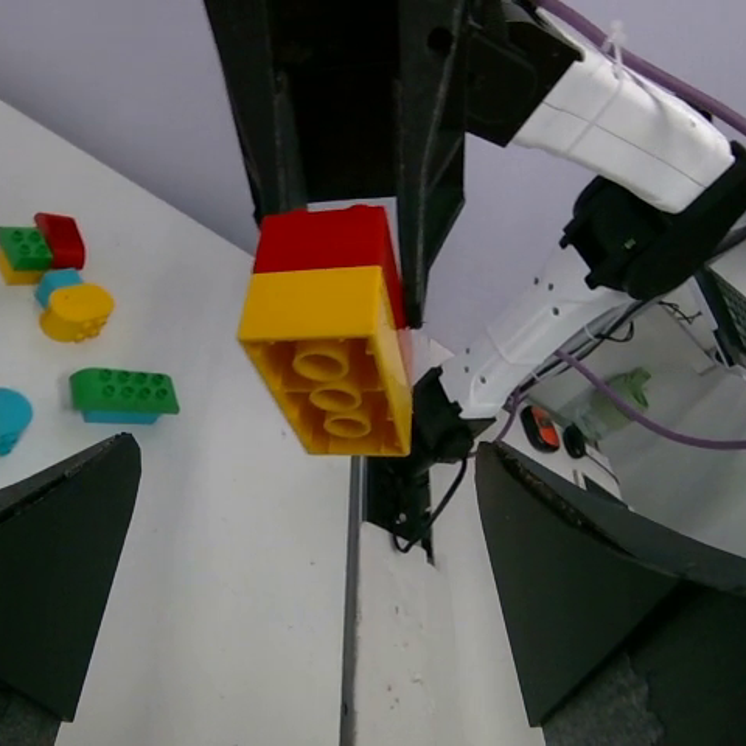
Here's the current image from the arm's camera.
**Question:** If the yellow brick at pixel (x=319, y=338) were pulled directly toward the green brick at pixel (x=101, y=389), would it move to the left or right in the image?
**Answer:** Left.

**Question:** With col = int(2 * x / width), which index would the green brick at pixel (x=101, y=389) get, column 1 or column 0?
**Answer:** Column 0.

